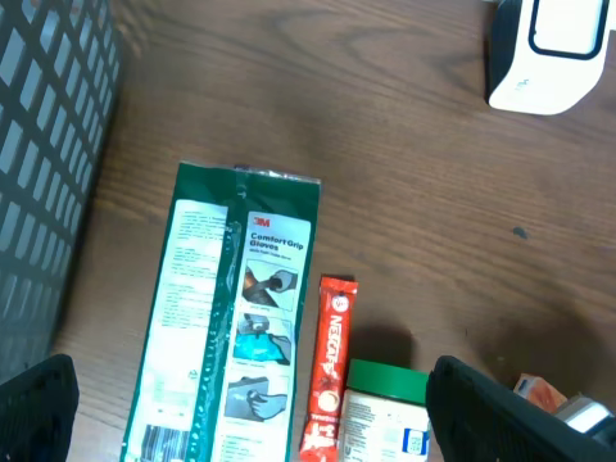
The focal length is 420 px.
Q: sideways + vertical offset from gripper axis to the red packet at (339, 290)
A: right by 8.3 cm / down by 14.5 cm
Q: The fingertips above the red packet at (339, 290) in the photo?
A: no
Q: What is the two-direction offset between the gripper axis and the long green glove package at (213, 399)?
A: left by 2.9 cm / down by 20.4 cm
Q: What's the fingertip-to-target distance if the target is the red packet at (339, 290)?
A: approx. 29.9 cm
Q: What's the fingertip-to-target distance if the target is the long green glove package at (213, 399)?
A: approx. 27.1 cm
